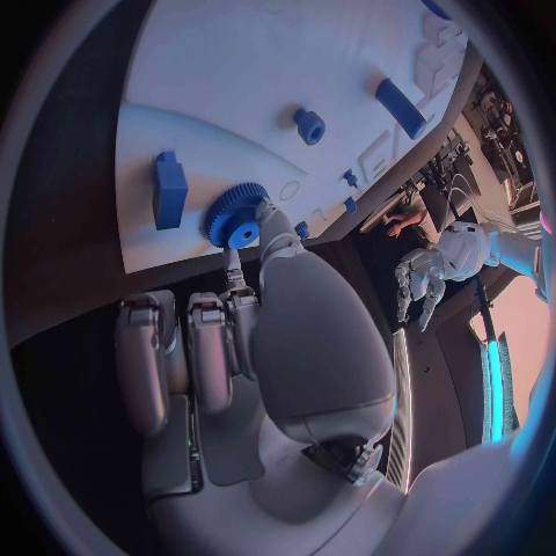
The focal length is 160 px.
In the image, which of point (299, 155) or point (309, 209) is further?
point (309, 209)

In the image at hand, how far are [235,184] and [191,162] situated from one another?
0.039m

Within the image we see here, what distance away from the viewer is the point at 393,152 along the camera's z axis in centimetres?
17.9

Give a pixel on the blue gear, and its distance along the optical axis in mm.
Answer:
(236,214), 114 mm

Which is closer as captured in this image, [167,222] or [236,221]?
[167,222]

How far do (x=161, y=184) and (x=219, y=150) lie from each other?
1.57 inches

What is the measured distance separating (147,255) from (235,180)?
0.287 feet

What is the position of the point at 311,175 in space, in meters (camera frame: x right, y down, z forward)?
(0.038, -0.085, 0.146)

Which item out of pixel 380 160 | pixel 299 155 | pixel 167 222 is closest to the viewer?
pixel 167 222

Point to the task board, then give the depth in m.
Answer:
(231, 105), 0.050 m

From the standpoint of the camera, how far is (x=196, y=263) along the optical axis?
17.1 cm

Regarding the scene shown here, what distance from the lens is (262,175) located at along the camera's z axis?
11.2cm

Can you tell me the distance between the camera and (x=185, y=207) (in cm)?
9.3

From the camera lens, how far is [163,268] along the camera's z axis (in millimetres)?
134

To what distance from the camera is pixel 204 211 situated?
4.22 inches

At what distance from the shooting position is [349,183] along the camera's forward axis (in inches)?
7.21

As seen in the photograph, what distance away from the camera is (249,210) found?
4.58 inches

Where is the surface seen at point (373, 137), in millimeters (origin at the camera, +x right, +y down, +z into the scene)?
(117, -133, 133)
